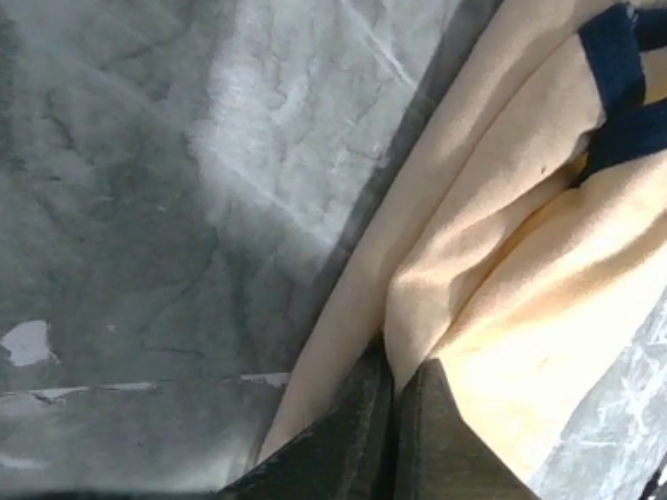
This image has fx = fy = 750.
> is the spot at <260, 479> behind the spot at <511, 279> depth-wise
no
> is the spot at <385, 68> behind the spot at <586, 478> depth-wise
no
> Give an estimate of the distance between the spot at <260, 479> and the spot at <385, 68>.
66 millimetres
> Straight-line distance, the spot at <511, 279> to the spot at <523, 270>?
3 millimetres
